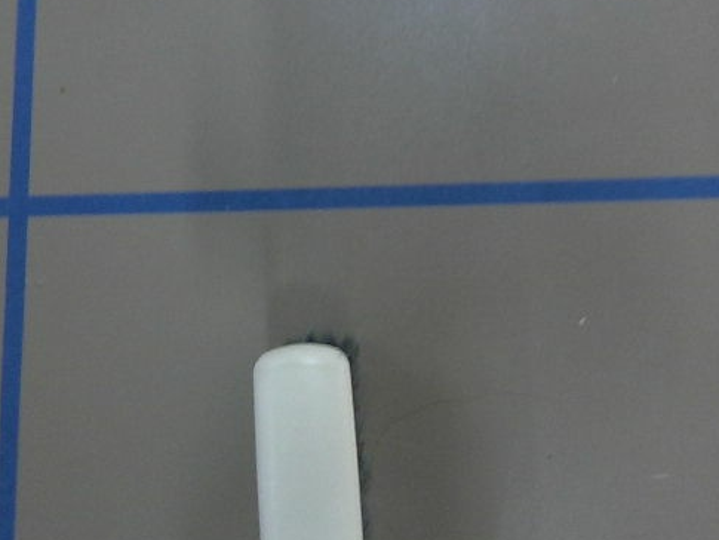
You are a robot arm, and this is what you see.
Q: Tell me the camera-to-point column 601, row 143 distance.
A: 0.314 m
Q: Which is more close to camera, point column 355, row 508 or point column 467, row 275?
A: point column 355, row 508
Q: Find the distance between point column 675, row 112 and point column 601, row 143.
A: 0.036 m
